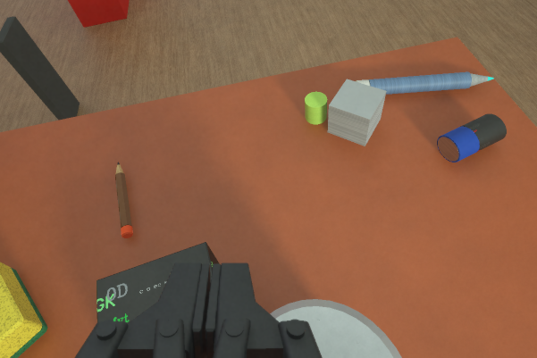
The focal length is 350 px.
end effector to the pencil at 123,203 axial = 7 in
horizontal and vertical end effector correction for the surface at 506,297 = right 8 in, then down 4 in
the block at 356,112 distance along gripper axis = 8 in
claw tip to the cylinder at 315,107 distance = 10 in
